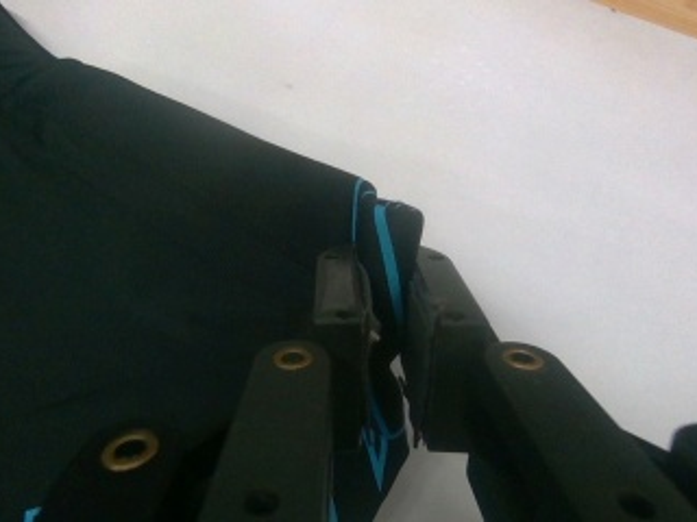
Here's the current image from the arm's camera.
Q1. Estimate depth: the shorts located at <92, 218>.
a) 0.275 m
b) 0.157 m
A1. b

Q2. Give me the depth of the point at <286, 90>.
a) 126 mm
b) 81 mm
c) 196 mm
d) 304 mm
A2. c

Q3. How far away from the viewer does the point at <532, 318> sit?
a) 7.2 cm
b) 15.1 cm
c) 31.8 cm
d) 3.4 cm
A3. b

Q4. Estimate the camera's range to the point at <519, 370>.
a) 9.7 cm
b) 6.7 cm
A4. b

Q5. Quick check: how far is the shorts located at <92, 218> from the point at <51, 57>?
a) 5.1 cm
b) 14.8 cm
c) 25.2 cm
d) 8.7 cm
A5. d

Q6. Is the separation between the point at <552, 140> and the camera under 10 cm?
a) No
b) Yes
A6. a

